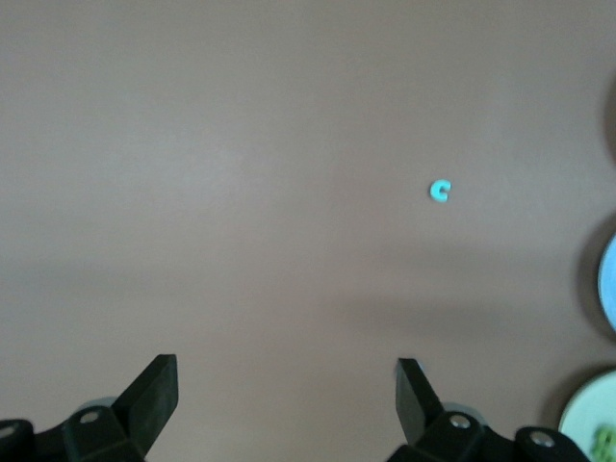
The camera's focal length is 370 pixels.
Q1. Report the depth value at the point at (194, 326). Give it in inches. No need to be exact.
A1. Estimated at 19 in.

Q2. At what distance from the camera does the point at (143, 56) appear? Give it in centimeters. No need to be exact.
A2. I'd say 46 cm.

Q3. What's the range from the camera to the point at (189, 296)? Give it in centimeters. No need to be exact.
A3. Roughly 49 cm.

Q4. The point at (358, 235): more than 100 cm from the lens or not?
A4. no

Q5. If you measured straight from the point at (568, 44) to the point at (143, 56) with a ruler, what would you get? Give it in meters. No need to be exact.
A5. That's roughly 0.52 m.

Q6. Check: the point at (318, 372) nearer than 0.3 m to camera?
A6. no

